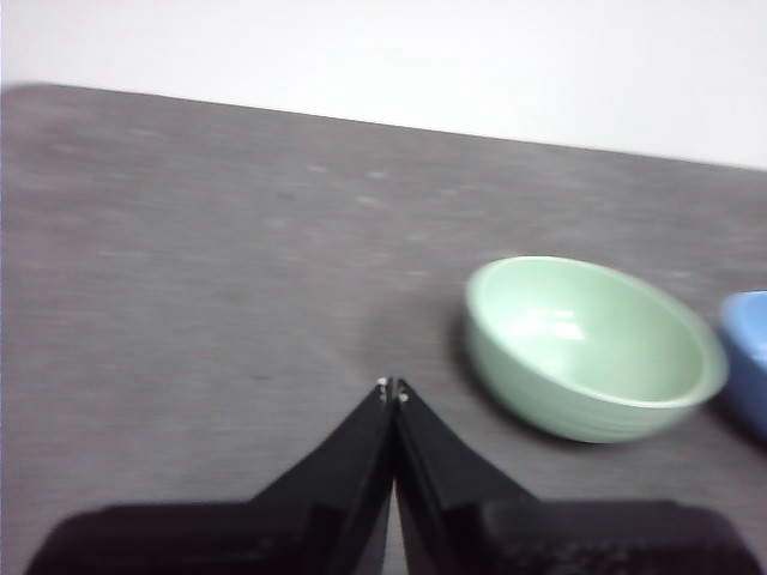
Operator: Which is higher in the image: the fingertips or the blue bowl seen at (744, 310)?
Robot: The blue bowl seen at (744, 310)
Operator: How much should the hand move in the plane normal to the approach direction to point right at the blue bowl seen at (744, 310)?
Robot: 9.2 in right, then 2.7 in down
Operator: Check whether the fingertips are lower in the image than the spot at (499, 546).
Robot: No
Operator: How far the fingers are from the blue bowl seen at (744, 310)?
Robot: Approximately 13.0 in
